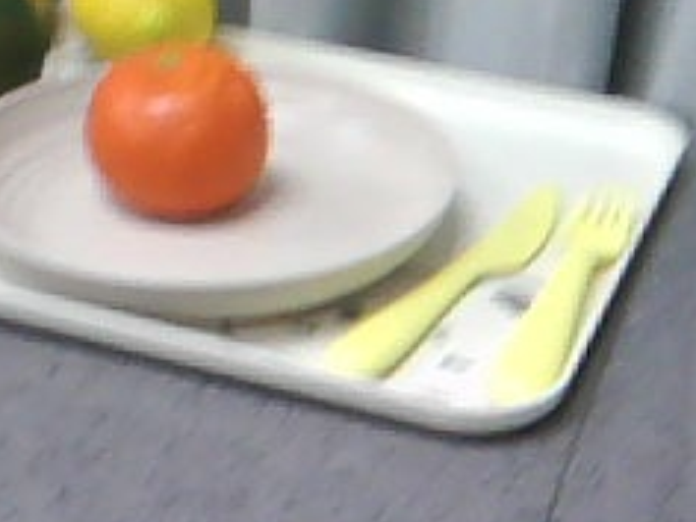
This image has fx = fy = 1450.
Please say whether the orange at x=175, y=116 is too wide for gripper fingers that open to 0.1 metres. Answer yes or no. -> no
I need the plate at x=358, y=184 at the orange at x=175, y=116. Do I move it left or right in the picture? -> left
